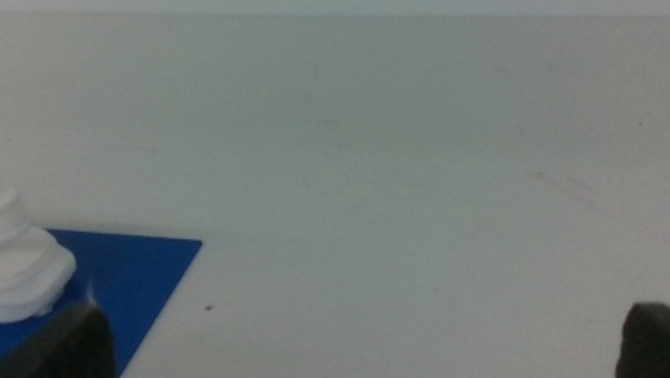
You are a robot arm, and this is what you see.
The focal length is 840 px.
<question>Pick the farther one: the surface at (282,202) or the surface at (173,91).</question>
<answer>surface at (173,91)</answer>
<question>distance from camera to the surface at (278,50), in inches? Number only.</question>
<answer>23.8</answer>
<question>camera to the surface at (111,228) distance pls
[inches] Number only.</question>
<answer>17.0</answer>
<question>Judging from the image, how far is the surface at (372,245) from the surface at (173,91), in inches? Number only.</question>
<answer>8.4</answer>
